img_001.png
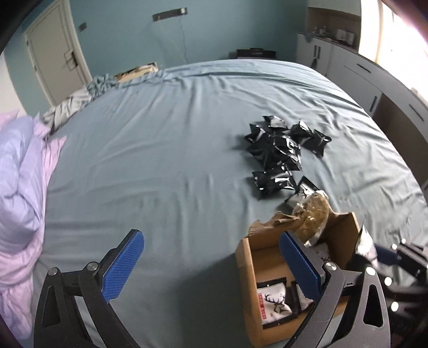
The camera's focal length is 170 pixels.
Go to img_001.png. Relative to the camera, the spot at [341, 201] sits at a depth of 10 inches.
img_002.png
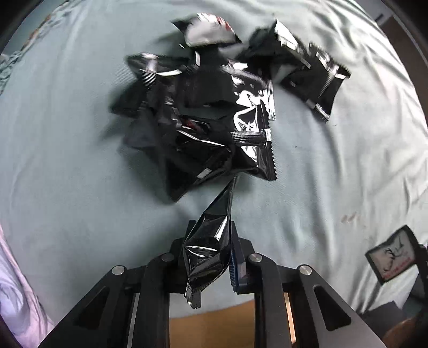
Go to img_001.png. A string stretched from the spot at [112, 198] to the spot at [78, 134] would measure 17 inches.
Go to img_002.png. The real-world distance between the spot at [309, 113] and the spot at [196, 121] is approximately 4 inches.
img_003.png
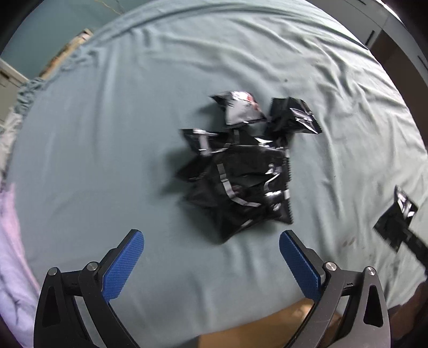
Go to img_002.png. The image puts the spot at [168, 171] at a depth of 4 inches.
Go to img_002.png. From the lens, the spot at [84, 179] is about 5 inches away.
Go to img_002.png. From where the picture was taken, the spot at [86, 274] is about 6 inches away.
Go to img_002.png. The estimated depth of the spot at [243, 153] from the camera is 4 inches.
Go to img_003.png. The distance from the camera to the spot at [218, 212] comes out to 7 inches.
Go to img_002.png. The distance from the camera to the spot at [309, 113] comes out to 5 inches.
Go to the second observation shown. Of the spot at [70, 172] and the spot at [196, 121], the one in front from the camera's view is the spot at [196, 121].
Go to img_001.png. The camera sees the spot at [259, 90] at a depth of 20 inches.
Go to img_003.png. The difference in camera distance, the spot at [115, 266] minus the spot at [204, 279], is -4 inches.
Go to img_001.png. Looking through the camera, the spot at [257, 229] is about 7 inches away.
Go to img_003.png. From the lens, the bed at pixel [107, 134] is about 9 inches away.
